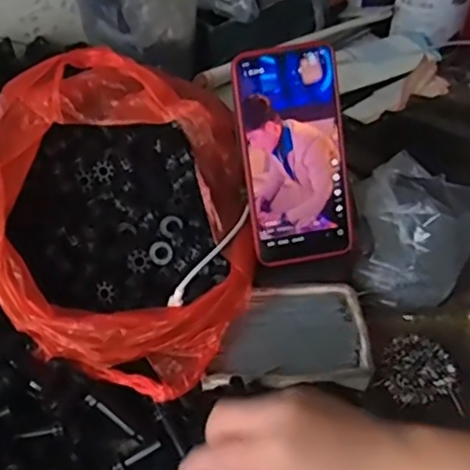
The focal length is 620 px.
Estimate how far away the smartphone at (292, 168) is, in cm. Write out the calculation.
Edges: (281, 46), (308, 261)
Actual size parallel to the image plane: about 16.6 cm
Size in the image = sqrt((308 - 281)^2 + (261 - 46)^2) = 217 px
Distance from the camera = focal length * actual size / size in the image = 620 * 16.6 / 217 = 47.4 cm
